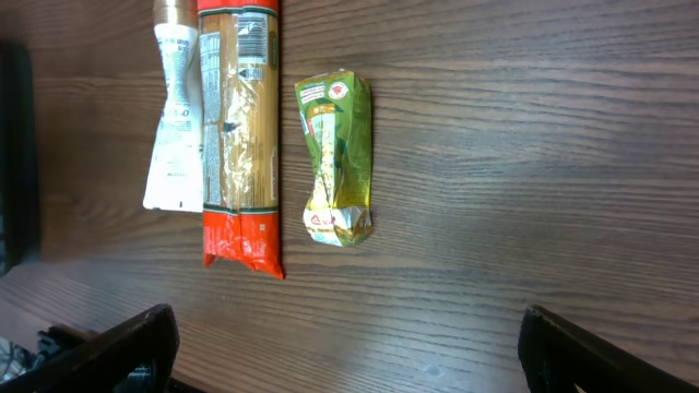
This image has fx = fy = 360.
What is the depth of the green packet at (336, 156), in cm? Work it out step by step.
Physical size: about 13.9 cm
Edges: (331, 74), (343, 246)
Size in the image = sqrt((343 - 331)^2 + (246 - 74)^2) = 172 px
Depth = focal length * physical size / size in the image = 360 * 13.9 / 172 = 29.1 cm
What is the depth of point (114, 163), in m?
0.449
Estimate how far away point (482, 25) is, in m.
0.268
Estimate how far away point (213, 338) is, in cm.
40.3
